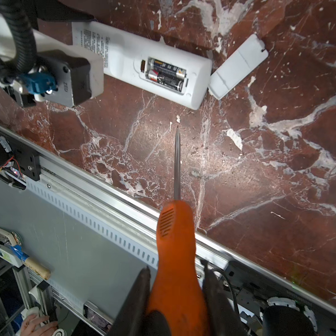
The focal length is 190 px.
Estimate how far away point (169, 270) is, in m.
0.08
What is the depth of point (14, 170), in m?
0.45
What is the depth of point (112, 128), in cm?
29.0
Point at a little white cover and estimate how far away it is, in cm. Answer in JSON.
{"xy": [237, 66], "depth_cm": 19.2}
